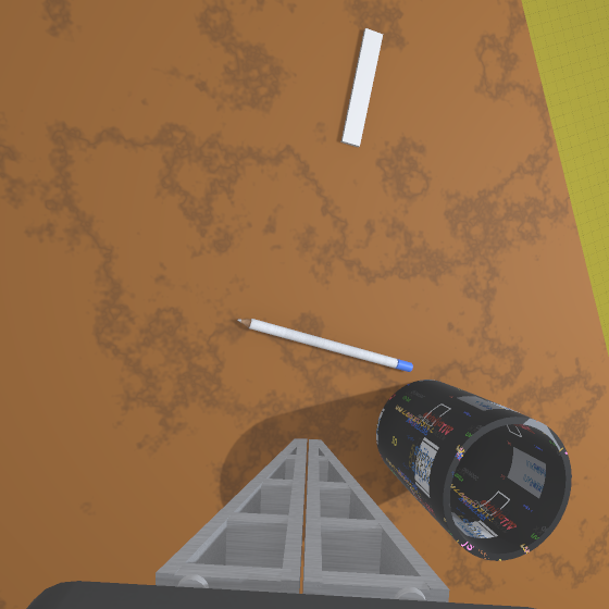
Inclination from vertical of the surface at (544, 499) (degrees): 0 degrees
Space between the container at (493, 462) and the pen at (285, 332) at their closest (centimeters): 1cm
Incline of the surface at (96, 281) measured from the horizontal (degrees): 0 degrees
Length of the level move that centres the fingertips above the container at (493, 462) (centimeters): 16cm
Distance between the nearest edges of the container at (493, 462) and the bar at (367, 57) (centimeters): 18cm
